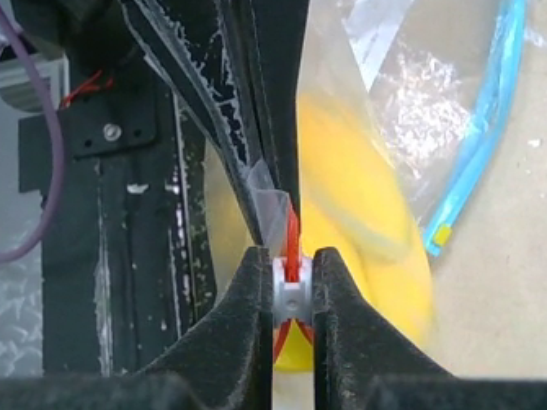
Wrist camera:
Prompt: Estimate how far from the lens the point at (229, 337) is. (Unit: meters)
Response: 0.091 m.

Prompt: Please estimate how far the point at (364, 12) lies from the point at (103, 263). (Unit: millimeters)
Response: 282 mm.

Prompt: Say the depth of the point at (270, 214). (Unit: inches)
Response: 6.1 in.

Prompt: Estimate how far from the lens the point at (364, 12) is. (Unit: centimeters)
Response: 50.9 cm.

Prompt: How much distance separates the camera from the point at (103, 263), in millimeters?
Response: 478 mm.

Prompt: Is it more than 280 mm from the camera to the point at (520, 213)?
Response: Yes.

